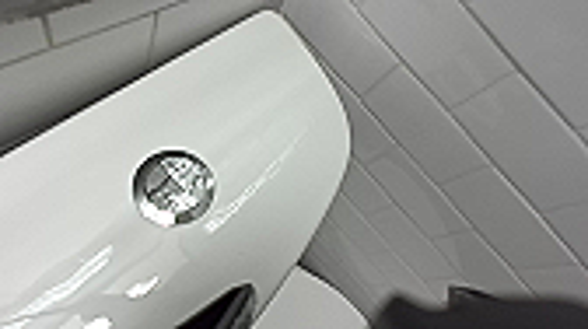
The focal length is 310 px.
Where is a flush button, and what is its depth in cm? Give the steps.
Position in the image: (173, 180)
Edges: (134, 189), (211, 189)
Apparent size = 211 − 134 = 77 px
True size ≈ 5.5 cm
Distance from the camera = focal length × true size / apparent size = 310 × 5.5 / 77 = 22.1 cm
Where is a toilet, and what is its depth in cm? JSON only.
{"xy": [166, 197], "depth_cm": 23.2}
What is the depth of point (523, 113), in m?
0.299
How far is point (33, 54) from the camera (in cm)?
19.9
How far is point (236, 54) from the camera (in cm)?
31.1
